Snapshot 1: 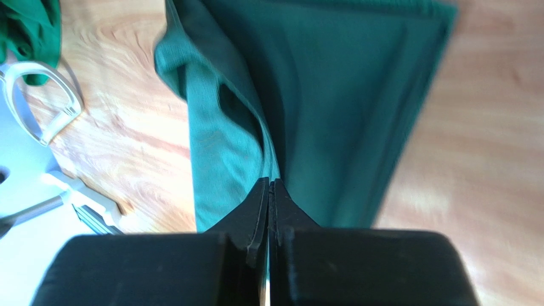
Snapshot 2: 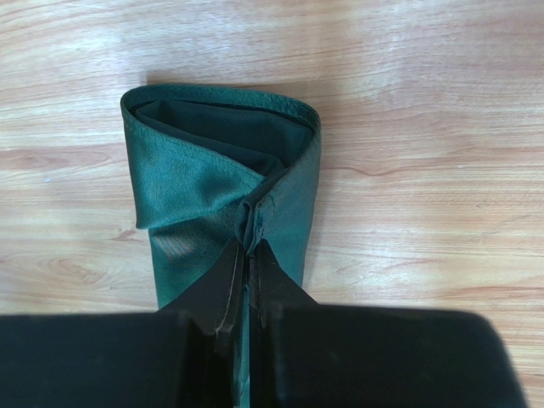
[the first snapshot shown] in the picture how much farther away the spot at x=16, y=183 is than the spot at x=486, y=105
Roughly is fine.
22 inches
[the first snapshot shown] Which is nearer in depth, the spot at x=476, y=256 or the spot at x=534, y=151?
the spot at x=534, y=151
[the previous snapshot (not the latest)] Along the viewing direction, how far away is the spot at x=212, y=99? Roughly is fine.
8 inches
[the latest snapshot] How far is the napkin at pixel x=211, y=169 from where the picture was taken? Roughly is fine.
7 inches
